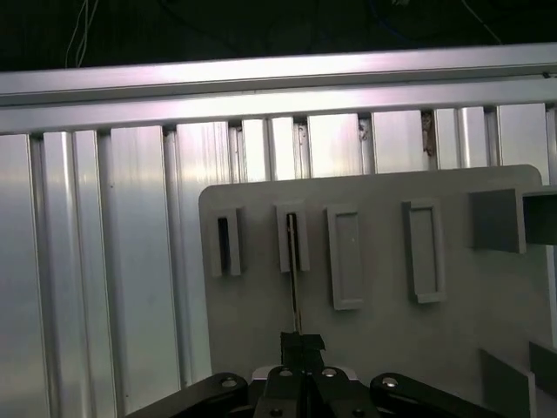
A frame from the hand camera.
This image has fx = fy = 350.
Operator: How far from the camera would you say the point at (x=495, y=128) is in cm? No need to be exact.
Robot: 22 centimetres
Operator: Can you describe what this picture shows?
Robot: A black robot gripper holds a thin rod at one of the slots in a grey plate, which lies on a ridged, silvery metal surface.
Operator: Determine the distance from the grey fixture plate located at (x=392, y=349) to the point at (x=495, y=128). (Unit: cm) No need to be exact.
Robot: 15 centimetres
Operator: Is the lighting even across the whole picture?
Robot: No, the top is very dark
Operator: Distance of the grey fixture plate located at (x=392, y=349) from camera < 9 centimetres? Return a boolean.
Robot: false
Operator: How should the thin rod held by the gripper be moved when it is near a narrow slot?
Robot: Slowly, keeping it lined up
